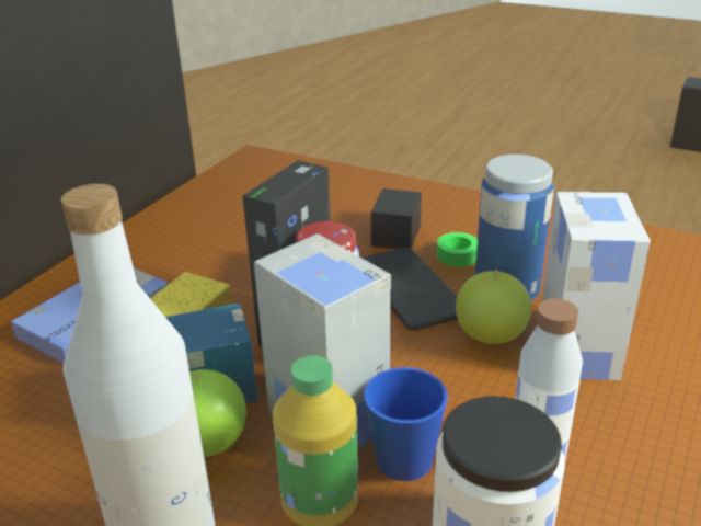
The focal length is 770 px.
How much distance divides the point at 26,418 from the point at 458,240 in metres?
0.524

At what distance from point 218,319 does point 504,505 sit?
328 mm

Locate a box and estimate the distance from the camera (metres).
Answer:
(324,318), 0.580 metres

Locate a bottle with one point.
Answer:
(552, 365)

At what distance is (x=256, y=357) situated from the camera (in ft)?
2.588

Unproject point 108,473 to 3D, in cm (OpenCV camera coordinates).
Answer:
(-15.7, 13.7, 50.2)

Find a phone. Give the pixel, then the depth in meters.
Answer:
[415, 289], 0.874 meters

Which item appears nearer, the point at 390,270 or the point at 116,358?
the point at 116,358

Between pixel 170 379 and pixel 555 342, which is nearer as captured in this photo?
pixel 170 379

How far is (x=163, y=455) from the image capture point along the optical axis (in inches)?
19.70

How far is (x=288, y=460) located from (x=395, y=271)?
0.373m

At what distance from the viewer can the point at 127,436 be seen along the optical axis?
0.482 m

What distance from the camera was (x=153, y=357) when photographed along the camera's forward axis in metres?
0.472

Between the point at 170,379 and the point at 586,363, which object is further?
the point at 586,363

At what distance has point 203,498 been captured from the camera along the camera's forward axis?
553 millimetres

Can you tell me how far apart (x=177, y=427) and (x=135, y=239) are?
0.546 meters

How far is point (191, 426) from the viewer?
1.697ft

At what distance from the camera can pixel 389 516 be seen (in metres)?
0.614

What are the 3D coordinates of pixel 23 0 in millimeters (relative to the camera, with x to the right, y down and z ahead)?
(-409, -328, 968)

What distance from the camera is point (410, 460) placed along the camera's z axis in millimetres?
627
